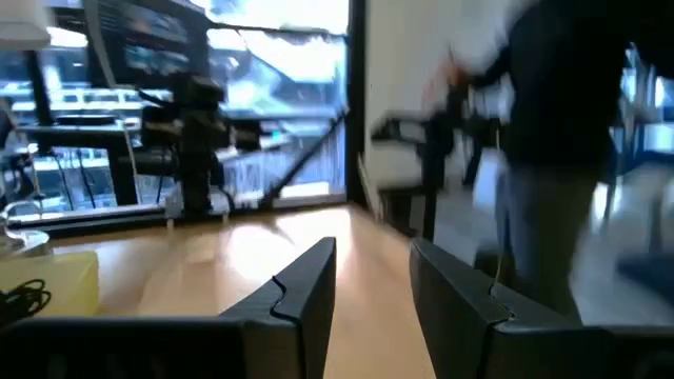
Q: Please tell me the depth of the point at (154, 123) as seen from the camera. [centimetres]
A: 50.6 cm
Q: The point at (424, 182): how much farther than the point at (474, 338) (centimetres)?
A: 85.0 cm
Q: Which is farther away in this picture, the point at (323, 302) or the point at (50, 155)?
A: the point at (50, 155)
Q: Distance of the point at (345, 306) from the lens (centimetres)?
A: 43.3 cm
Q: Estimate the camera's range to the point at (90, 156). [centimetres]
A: 114.6 cm
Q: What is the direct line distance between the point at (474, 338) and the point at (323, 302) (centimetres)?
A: 3.4 cm
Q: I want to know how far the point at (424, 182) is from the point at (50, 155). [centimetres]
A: 129.3 cm
